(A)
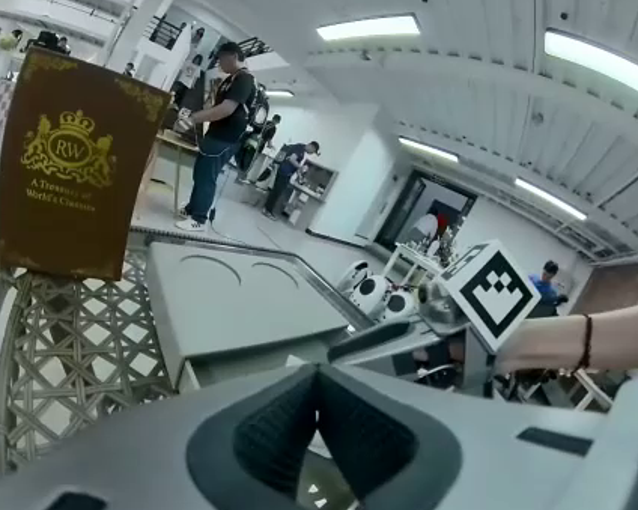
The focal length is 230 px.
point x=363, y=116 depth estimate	3.69 m
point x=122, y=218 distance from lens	0.20 m
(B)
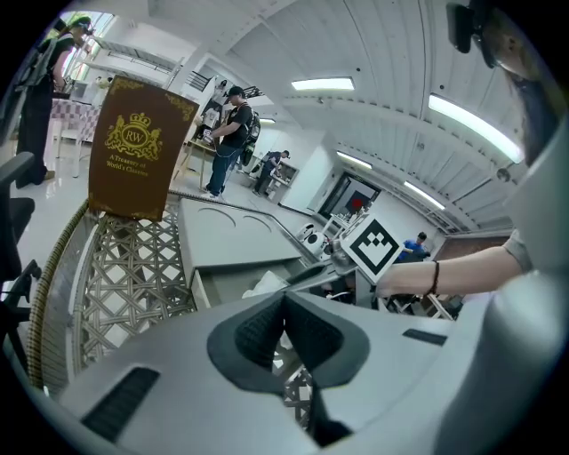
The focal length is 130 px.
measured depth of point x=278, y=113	3.70 m
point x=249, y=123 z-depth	1.48 m
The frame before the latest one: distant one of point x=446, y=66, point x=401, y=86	Point x=401, y=86
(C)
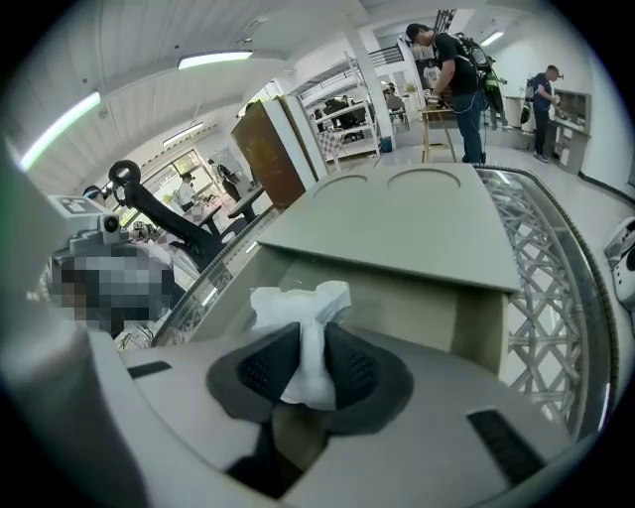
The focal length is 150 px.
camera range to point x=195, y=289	0.28 m
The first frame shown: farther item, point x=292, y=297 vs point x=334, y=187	Point x=334, y=187
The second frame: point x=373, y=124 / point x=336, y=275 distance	3.42 m
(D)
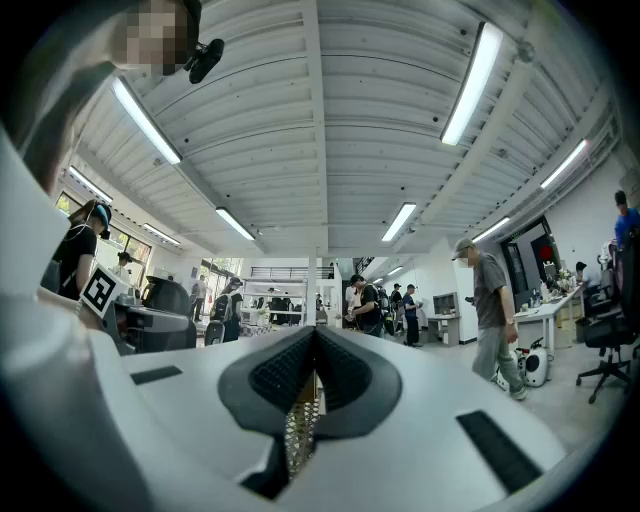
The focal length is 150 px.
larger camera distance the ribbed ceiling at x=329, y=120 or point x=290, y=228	Point x=290, y=228
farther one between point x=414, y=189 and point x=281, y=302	Point x=281, y=302
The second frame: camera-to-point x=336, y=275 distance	0.16 m
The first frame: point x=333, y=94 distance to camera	3.72 m
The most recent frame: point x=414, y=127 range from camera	1.23 m
